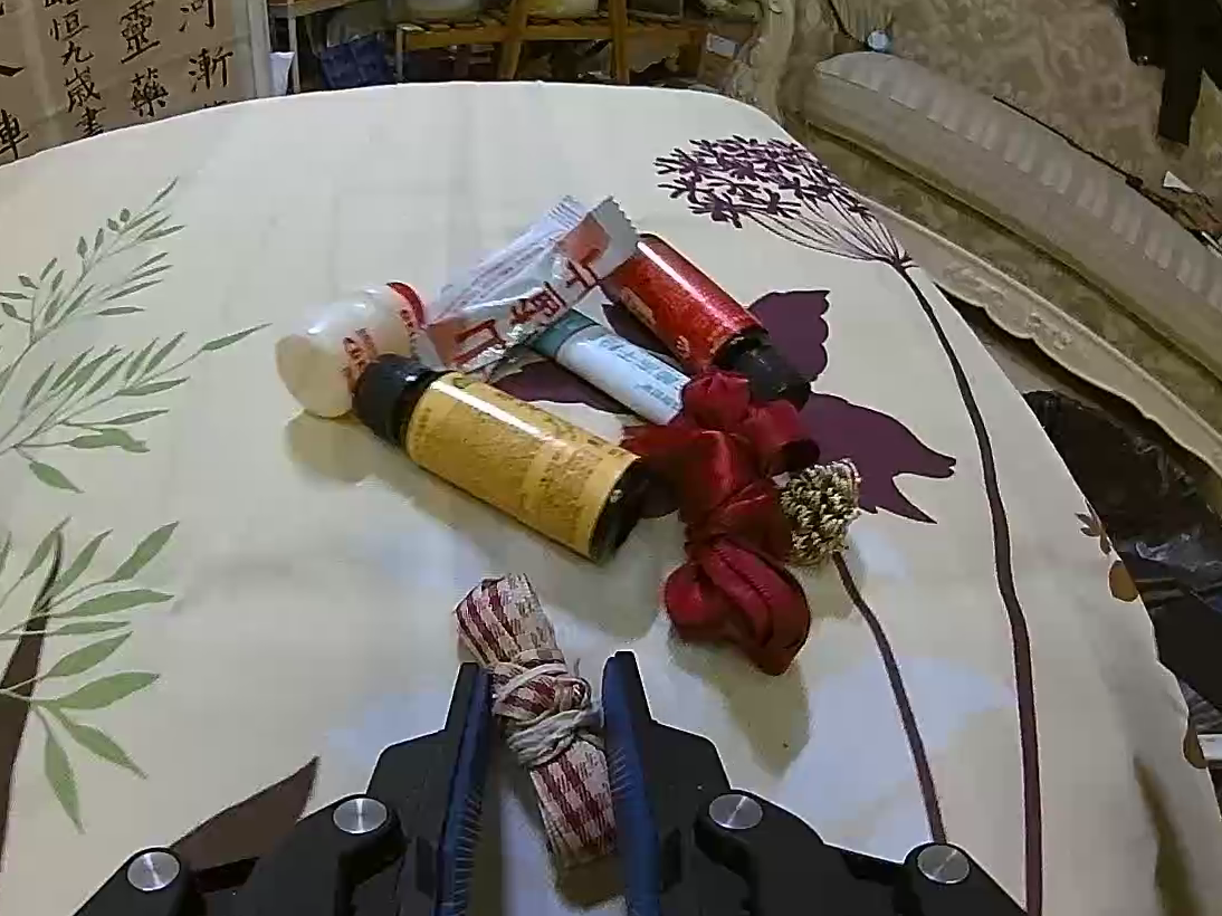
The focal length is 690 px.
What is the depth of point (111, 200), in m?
0.253
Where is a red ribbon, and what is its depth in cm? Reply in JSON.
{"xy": [733, 536], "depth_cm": 13.2}
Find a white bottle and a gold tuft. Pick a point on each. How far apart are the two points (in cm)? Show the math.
White bottle: at (342, 346), depth ≈ 15.4 cm
Gold tuft: at (822, 503), depth ≈ 14.2 cm
Gap across the image ≈ 11.5 cm
Depth gap = 15.4 − 14.2 = 1.2 cm
Distance = √(gap across the image² + depth gap²) = √(11.5² + 1.2²) = 11.6 cm
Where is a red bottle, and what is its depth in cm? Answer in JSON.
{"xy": [683, 302], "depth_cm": 18.2}
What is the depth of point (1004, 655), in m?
0.138
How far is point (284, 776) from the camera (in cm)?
11.5
